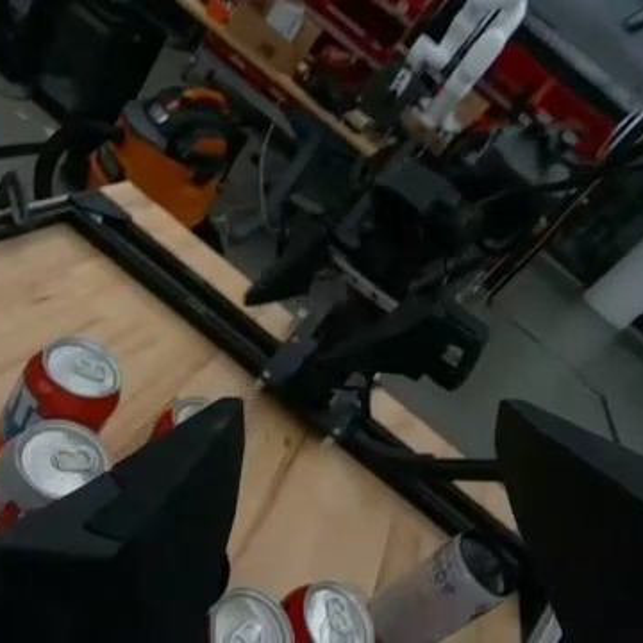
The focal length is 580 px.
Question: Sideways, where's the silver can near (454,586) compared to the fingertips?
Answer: I'd say 8.8 cm to the right.

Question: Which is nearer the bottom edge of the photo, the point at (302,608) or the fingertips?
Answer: The point at (302,608) is nearer the bottom of the photo than the fingertips.

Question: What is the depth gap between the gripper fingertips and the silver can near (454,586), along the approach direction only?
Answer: 24.1 cm.

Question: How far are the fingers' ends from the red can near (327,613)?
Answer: The gap is 29.9 cm.

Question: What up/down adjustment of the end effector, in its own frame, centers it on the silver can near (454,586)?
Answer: You'd move 27.3 cm down.

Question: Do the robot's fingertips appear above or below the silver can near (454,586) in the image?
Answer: In the image, the robot's fingertips are above the silver can near (454,586).

